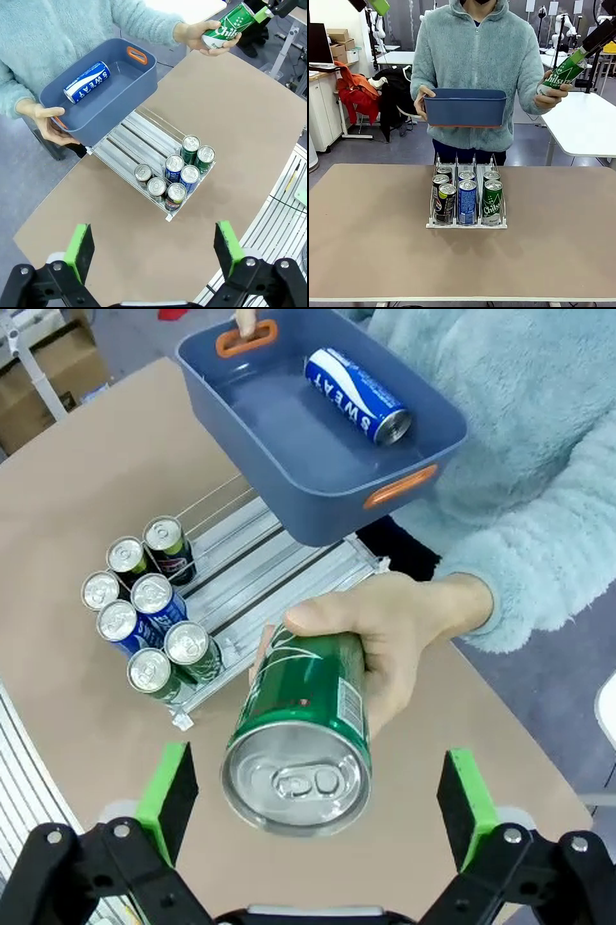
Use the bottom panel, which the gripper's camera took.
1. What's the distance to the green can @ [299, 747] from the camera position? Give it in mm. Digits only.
156
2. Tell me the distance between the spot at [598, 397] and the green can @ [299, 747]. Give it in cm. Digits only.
44.9
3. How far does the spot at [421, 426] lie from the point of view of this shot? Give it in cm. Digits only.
45.8
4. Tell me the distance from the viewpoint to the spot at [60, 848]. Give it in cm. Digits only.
8.3
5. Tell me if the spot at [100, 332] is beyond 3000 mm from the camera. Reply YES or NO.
NO.
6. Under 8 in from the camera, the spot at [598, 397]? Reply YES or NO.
NO.
